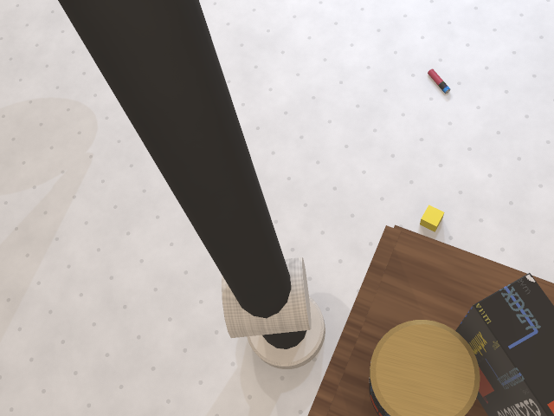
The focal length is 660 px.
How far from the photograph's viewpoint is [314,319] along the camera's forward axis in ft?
2.85

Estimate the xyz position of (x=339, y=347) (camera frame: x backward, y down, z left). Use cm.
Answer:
(-57.0, 12.1, -5.4)

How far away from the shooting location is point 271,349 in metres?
0.86

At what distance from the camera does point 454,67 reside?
1017mm

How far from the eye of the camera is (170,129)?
1.187ft

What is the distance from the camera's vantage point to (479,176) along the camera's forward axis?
949 mm

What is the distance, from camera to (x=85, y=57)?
3.645ft

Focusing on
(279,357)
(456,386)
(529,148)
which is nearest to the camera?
(456,386)

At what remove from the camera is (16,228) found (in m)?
1.01

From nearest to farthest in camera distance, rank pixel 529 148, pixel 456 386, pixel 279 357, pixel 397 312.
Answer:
pixel 456 386 < pixel 397 312 < pixel 279 357 < pixel 529 148

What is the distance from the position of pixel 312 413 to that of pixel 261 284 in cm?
12.1

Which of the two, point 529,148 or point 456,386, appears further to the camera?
point 529,148

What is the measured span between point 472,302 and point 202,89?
0.34 meters

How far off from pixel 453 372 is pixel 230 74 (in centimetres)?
72.4

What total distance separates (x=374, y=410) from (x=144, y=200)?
0.56m

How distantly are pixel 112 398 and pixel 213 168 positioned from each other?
59.8cm

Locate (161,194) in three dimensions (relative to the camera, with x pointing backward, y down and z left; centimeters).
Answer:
(-100.2, -2.0, 17.5)

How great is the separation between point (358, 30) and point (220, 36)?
22.7 centimetres

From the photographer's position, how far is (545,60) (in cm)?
100.2

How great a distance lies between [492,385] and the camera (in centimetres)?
46.8

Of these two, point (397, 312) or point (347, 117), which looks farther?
point (347, 117)

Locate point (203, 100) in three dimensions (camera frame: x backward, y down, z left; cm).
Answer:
(-35.6, -5.8, 3.9)

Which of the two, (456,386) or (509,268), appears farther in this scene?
(509,268)
